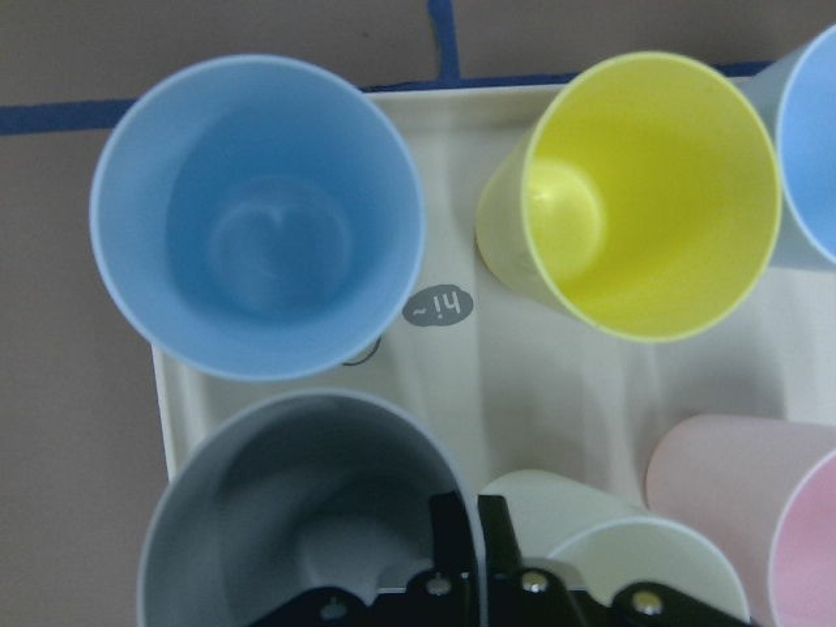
| forward distance from fingertips along the gripper's pointing direction to the cup at x=256, y=199 (centimetres) | 6.5 |
| the cup at x=256, y=199 left/right from fingers (centimetres) | left 7.2 |
| Gripper-view vertical move to the cup at x=256, y=199 | up |
